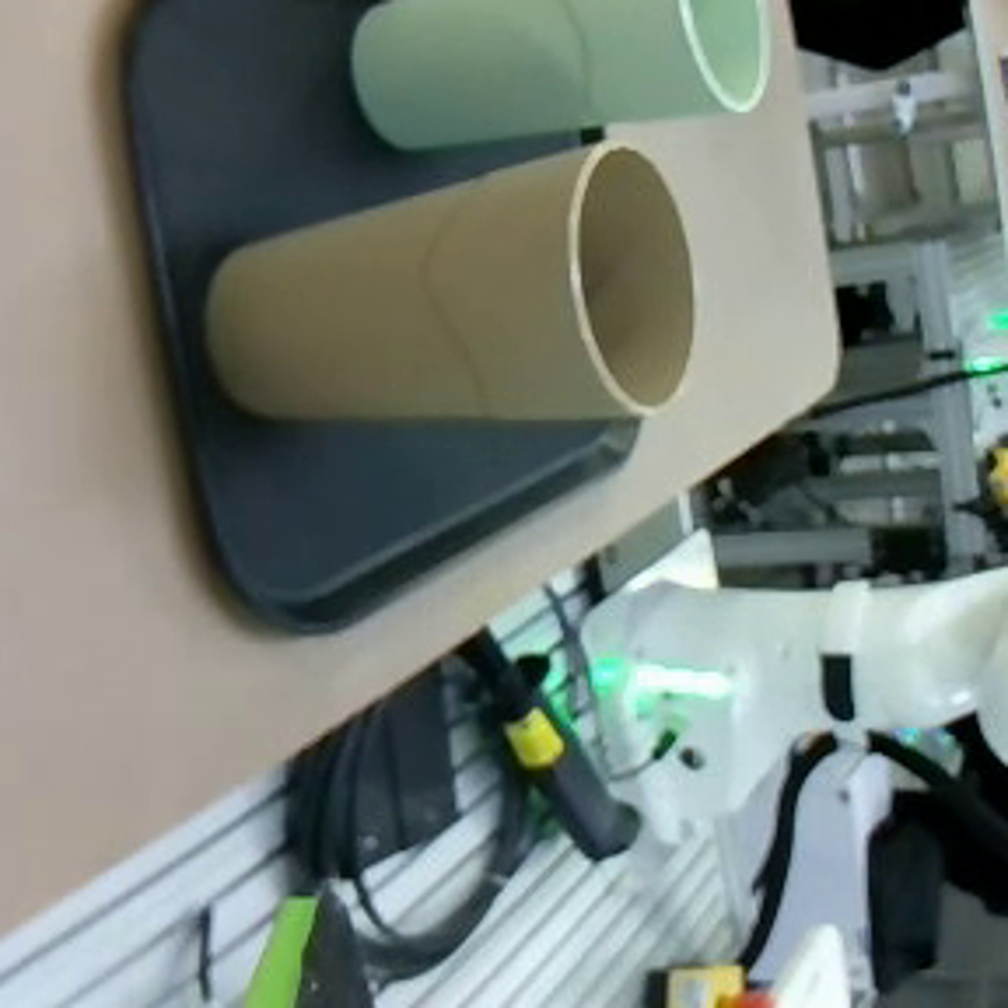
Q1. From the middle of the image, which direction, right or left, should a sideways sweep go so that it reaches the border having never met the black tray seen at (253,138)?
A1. right

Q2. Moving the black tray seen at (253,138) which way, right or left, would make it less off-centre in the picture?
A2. right

